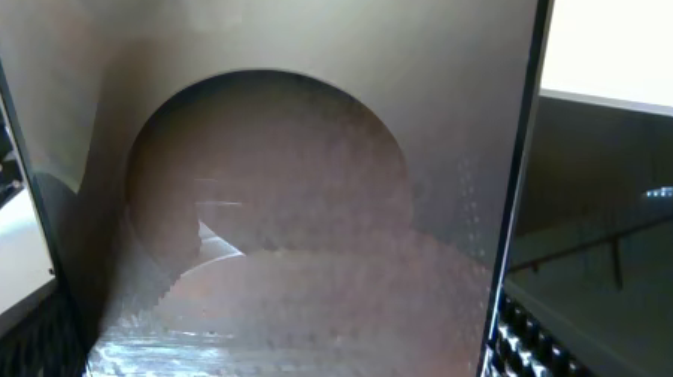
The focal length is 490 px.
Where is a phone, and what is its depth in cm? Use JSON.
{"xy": [261, 23], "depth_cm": 7.2}
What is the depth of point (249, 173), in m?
0.08
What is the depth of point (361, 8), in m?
0.07
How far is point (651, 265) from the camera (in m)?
2.73
